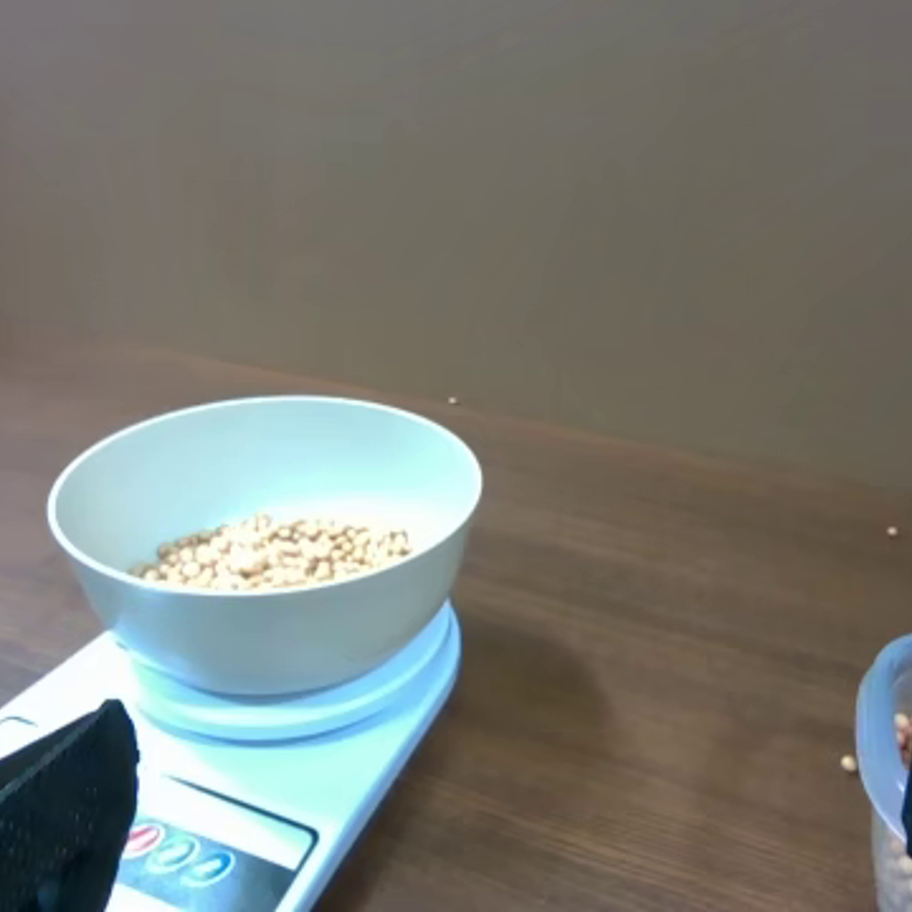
In the tool frame, what's the up-or-down component of the offset to the white scale seen at (254, 763) from the tool axis in centimetres? No need to be exact. Format: JSON Positive means down.
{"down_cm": 16}
Is the white bowl seen at (269, 482) positioned to the left or right of the gripper in this frame? Format: JSON
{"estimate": "left"}
sideways move needed to align with the white scale seen at (254, 763) in centimetres? No need to be exact. Format: JSON Positive means right.
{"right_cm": -10}
Along the gripper's axis, how far is the white scale seen at (254, 763) ahead of the jaws in centimetres? No need to be exact. Format: JSON
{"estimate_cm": 15}
How much reach is still needed along the approach axis to get level with the white bowl seen at (269, 482) in centimetres? No need to be exact. Format: JSON
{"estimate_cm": 29}
